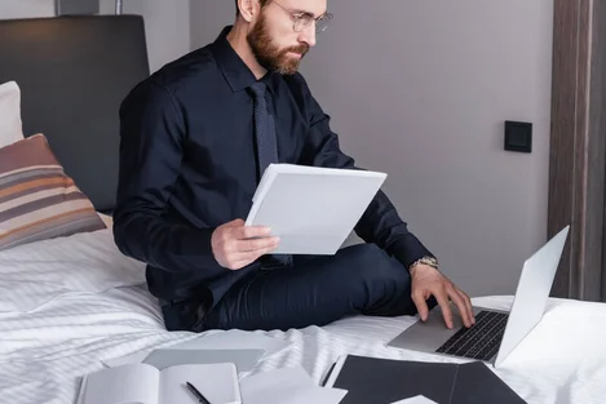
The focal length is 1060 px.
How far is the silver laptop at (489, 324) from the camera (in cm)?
202.9
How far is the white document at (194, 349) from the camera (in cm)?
198.7
